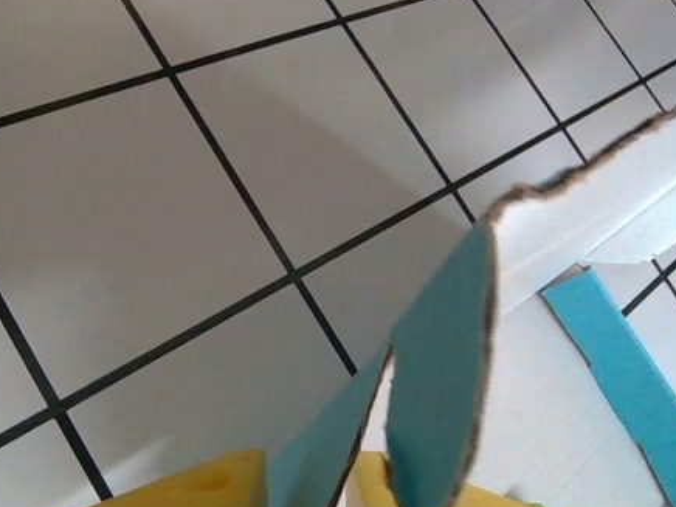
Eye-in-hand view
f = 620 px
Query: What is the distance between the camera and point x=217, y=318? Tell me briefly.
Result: From the lens, point x=217, y=318 is about 0.224m away.
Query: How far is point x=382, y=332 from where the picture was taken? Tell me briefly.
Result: Looking through the camera, point x=382, y=332 is about 0.254m away.
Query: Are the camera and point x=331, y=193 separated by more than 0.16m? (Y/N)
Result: Y.
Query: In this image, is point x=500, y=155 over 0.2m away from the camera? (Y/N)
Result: Y.
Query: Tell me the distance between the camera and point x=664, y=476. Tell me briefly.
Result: The z-distance from the camera to point x=664, y=476 is 0.291m.
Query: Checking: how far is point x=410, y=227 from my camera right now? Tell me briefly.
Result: The depth at point x=410, y=227 is 0.281m.
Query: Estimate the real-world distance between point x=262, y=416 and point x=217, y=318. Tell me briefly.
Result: A string stretched from point x=262, y=416 to point x=217, y=318 would measure 0.039m.
